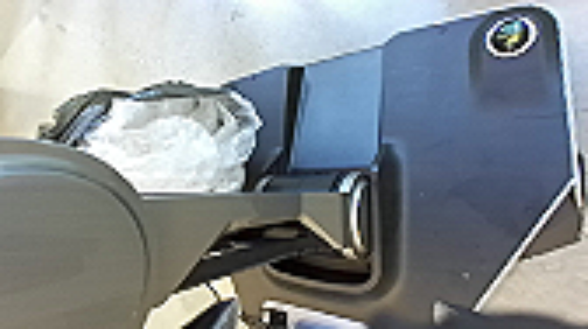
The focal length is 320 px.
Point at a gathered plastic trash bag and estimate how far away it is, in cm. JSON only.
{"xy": [169, 131], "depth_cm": 37.8}
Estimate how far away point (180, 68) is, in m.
1.209
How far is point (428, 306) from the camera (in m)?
0.411
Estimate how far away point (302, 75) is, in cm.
60.2
